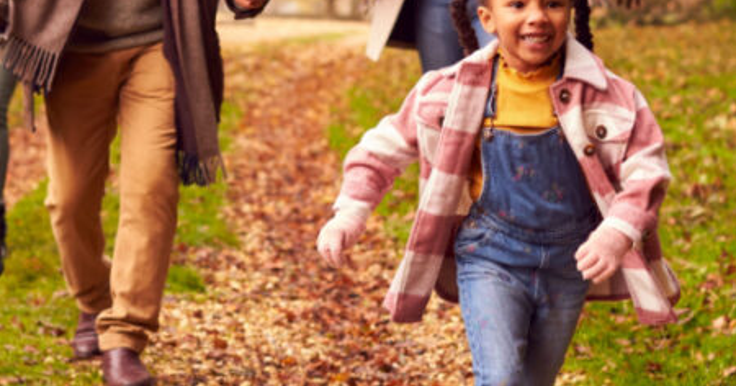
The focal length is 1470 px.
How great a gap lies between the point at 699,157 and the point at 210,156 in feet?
17.1

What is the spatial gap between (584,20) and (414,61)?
15.0 metres

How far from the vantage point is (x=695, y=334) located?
6.32m

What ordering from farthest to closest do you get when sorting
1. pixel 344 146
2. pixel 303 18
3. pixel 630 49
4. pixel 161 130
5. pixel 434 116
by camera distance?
1. pixel 303 18
2. pixel 630 49
3. pixel 344 146
4. pixel 161 130
5. pixel 434 116

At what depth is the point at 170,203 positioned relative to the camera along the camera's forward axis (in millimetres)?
5554

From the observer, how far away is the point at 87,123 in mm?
5564

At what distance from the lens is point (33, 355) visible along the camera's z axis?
19.7 feet

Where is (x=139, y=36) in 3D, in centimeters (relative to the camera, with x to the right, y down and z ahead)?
(-85, -58, 545)

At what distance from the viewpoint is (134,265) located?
18.1 feet

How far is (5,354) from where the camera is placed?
5982 millimetres

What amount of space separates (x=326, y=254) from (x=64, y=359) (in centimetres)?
255

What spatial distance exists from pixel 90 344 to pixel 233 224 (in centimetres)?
318

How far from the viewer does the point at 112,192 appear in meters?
9.90

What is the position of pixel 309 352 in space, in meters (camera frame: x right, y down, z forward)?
(-0.25, 0.69, 6.35)

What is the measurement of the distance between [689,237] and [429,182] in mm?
4157

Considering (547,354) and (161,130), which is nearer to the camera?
(547,354)

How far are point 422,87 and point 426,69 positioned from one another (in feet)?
9.34

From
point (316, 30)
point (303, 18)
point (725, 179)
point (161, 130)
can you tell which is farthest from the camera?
point (303, 18)

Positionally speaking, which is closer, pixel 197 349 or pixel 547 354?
pixel 547 354

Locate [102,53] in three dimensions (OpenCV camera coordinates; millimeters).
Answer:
(-999, -525, 5469)

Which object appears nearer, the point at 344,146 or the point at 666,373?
the point at 666,373

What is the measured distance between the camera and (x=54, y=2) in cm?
527

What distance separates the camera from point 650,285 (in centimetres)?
390
